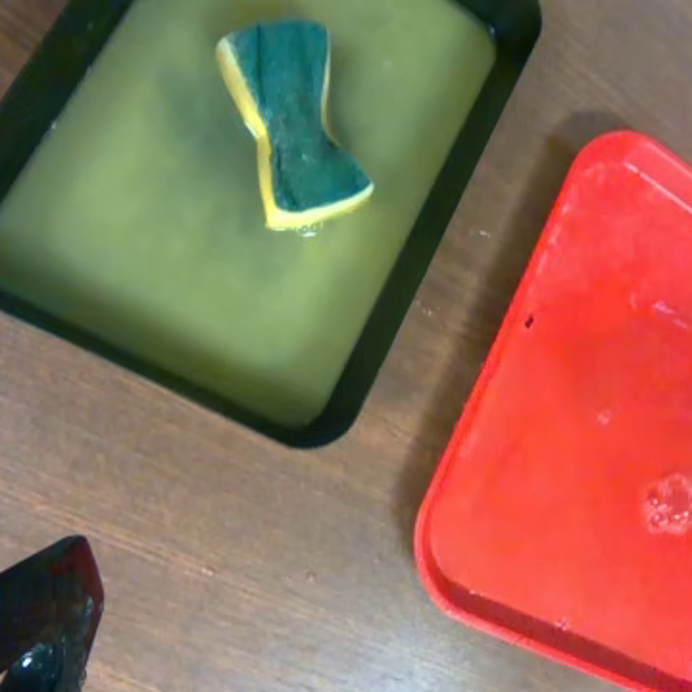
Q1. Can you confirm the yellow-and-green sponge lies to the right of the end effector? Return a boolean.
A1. False

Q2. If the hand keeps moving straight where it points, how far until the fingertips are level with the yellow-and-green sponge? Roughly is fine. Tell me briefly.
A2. 10 inches or so.

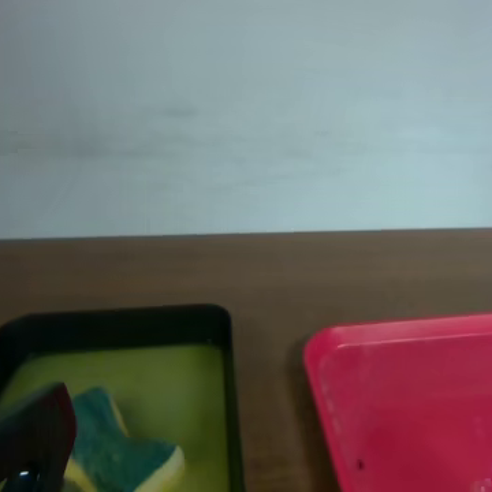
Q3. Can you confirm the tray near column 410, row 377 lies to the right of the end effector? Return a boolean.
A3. True

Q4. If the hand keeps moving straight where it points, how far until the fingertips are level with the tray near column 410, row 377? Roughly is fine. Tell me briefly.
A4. 9 inches or so.

